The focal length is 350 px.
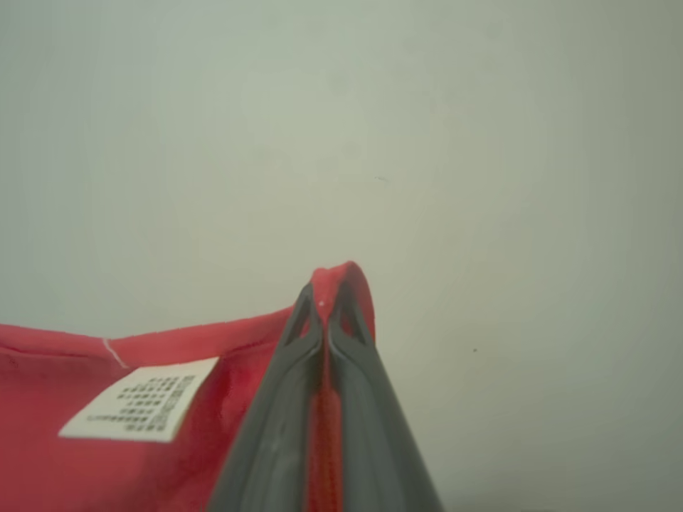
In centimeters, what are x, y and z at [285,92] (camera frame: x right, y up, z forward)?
(-8.3, 24.3, 53.8)

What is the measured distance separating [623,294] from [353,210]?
0.471 meters

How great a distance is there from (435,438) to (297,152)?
0.558 meters

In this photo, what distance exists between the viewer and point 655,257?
554 millimetres

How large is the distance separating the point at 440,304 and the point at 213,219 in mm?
426

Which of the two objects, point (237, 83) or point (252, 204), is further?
point (252, 204)

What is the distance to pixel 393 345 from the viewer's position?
614 millimetres

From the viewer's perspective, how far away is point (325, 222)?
60.2cm

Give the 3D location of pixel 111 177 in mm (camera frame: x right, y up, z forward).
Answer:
(-420, 143, 640)

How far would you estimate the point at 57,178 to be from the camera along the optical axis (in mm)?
639

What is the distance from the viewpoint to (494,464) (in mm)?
599

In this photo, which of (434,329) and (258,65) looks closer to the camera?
(258,65)

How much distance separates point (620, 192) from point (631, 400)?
36.2 centimetres

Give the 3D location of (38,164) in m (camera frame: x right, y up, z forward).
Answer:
(-0.539, 0.164, 0.615)

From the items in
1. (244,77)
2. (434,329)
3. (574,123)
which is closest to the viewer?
(574,123)

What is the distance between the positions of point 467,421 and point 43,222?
882 mm

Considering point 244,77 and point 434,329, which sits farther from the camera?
point 434,329

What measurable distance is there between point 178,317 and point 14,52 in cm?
51.1

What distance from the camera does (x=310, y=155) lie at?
22.90 inches

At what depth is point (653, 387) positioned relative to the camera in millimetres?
567

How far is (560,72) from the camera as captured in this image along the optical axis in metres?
0.473

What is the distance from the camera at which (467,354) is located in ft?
1.981

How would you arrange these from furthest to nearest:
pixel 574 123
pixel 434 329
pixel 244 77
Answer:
pixel 434 329
pixel 244 77
pixel 574 123
